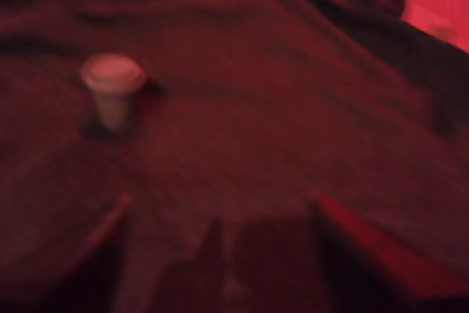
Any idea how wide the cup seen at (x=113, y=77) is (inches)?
1.4 inches
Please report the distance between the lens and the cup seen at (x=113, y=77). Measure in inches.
10.7 inches
